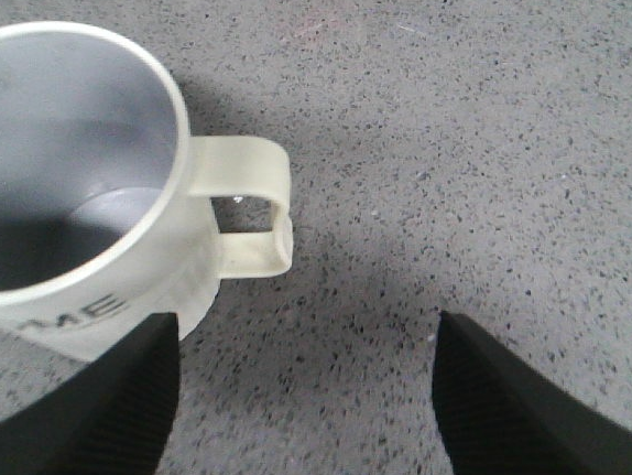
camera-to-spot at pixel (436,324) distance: 22.1 centimeters.
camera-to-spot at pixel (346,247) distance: 23.5 centimeters.
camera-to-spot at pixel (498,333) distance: 22.0 centimeters.
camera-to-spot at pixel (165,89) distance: 14.5 centimeters.
